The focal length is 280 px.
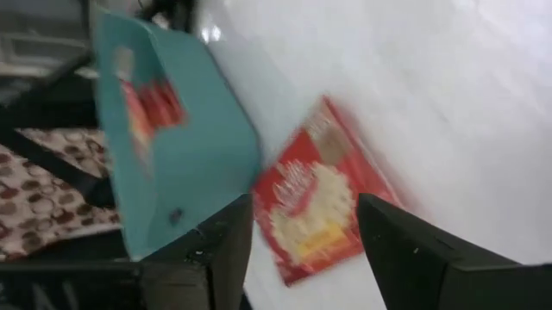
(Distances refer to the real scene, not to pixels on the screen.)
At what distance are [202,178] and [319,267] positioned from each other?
0.127m

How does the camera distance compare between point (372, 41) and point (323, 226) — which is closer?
point (372, 41)

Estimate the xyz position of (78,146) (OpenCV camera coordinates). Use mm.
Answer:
(-1606, -80, 2232)

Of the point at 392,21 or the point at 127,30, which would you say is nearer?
the point at 392,21

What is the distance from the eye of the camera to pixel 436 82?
0.153 meters

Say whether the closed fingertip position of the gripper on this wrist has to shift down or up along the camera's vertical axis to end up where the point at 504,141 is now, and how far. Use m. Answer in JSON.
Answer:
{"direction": "up", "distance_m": 0.026}

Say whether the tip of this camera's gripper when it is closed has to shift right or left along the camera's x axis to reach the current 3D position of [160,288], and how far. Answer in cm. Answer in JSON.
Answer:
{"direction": "left", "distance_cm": 2.7}

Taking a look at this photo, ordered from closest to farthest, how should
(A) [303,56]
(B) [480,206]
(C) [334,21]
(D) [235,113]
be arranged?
1. (B) [480,206]
2. (C) [334,21]
3. (A) [303,56]
4. (D) [235,113]

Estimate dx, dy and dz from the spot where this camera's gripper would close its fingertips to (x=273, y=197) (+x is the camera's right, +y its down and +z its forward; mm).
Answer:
(-13, 21, 160)

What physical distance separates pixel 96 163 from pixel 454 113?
256.4cm

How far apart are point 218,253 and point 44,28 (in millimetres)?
4735

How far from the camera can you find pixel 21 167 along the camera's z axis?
6.418 feet

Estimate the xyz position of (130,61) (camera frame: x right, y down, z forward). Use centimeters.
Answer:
(-20.6, -13.4, 39.0)

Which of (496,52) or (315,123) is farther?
(315,123)

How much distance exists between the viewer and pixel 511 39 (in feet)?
0.413

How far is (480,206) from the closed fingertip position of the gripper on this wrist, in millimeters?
103

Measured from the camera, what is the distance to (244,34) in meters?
0.298

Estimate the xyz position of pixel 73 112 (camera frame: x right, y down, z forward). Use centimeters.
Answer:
(-31.4, -6.9, 42.6)

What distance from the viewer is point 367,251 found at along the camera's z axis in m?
0.095

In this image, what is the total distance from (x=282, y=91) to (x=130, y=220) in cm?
24.5

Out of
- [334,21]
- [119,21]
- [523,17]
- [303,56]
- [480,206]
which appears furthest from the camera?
[119,21]

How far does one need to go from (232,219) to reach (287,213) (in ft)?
0.593

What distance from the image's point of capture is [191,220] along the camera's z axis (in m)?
0.282

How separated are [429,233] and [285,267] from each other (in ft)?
0.732

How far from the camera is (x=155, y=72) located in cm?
40.3

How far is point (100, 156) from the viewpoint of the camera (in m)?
2.258

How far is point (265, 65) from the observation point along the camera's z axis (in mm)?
276
